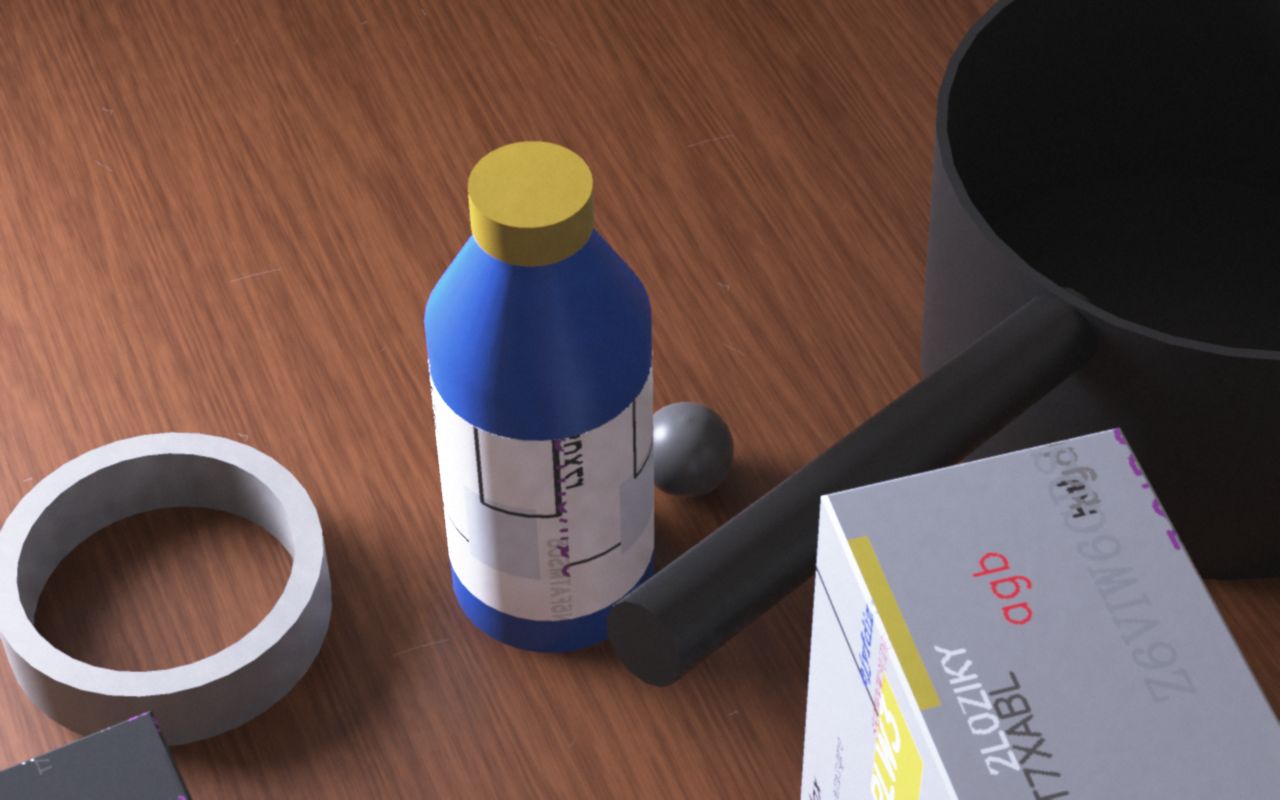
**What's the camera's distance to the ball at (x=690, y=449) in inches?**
approx. 28.3 in

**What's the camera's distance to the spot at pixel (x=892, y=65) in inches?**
approx. 34.0 in

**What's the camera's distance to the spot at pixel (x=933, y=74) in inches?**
approx. 33.9 in

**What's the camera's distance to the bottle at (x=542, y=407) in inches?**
approx. 24.6 in

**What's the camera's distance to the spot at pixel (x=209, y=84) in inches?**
approx. 33.9 in

